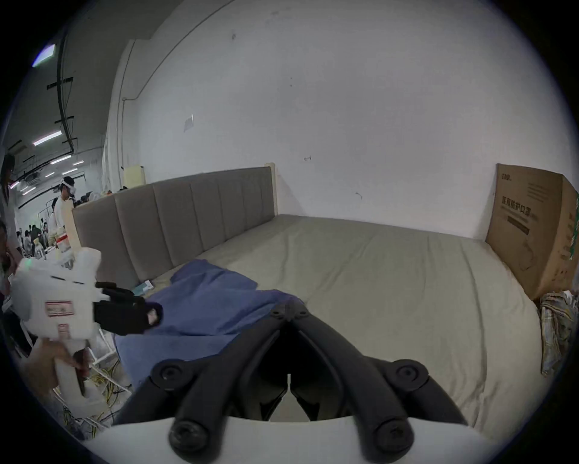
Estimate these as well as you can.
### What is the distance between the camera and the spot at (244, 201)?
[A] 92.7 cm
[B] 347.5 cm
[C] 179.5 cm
[A]

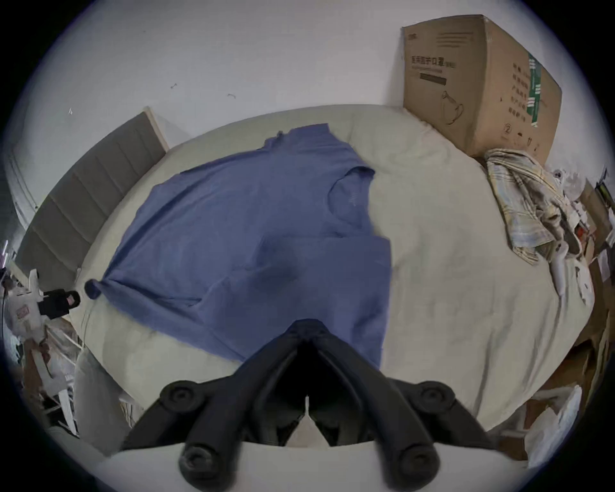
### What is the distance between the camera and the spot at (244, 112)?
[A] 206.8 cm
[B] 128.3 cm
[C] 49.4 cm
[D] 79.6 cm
[D]

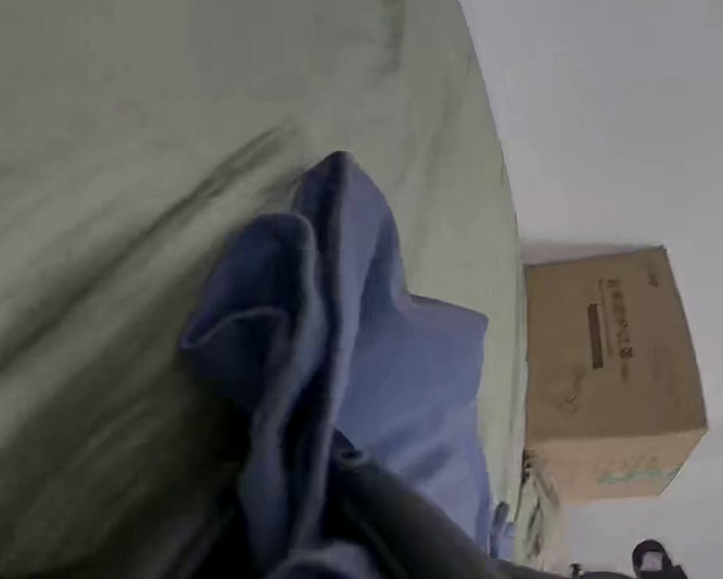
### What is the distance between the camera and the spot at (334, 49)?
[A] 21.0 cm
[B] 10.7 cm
[A]

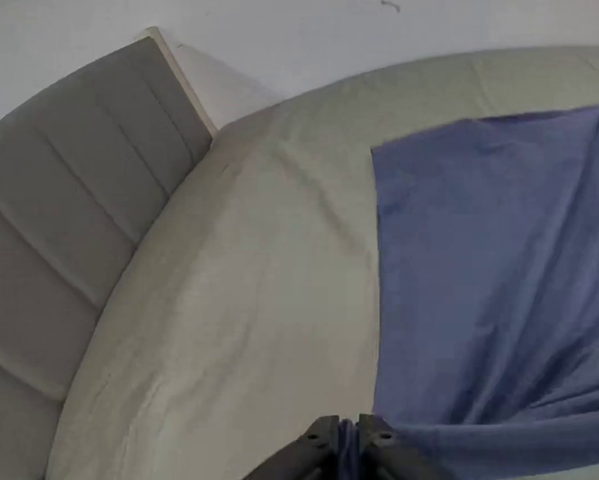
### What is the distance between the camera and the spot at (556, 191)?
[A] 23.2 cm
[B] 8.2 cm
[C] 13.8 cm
[A]

